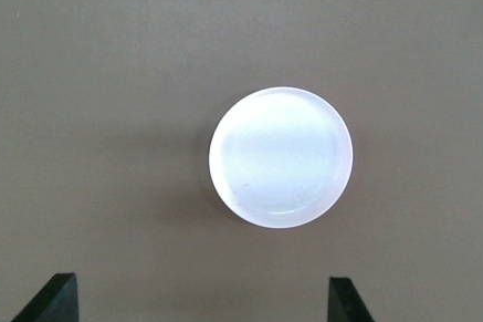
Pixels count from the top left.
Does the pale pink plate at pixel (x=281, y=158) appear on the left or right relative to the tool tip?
right
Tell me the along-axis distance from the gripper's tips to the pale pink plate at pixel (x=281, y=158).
398 mm
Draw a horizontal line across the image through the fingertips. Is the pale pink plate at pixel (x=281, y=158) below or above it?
above
